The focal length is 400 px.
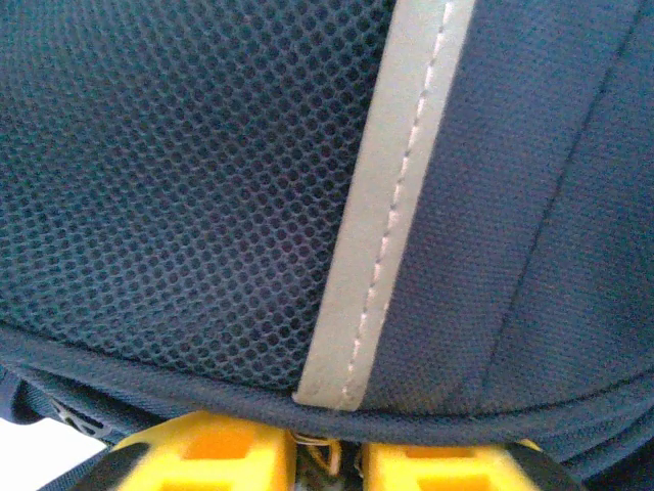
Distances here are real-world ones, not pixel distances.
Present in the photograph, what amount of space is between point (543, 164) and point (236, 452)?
0.072m

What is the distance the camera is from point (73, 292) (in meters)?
0.071

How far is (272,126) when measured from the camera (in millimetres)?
67

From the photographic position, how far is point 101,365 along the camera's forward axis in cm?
7.0

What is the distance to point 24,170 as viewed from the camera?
0.229ft

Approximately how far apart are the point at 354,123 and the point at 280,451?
0.055 m

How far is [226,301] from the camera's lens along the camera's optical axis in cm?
7.0

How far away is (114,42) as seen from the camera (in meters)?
0.066

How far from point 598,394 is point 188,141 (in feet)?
0.302

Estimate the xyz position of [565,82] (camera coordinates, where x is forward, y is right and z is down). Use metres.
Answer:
(0.067, 0.040, -0.028)

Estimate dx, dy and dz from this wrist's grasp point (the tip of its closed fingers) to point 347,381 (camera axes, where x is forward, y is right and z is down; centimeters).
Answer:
(-3.1, 0.2, -1.4)

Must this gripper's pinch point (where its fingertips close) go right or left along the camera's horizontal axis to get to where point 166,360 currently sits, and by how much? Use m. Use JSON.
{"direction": "left", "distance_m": 0.031}

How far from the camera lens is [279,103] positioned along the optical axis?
0.066 metres

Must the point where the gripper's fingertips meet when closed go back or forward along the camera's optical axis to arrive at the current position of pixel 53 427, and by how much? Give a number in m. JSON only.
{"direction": "forward", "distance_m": 0.091}

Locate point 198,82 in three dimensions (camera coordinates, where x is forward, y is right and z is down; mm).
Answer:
(67, -22, -27)

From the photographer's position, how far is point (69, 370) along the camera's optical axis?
0.070 meters

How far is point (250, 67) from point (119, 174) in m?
0.030

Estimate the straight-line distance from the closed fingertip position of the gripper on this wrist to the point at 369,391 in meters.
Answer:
0.033

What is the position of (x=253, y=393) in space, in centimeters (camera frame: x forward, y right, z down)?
(6.6, -1.2, 2.5)

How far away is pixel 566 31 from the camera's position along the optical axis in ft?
0.213

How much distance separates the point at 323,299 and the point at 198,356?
2.5 cm

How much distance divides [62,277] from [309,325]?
0.045 m
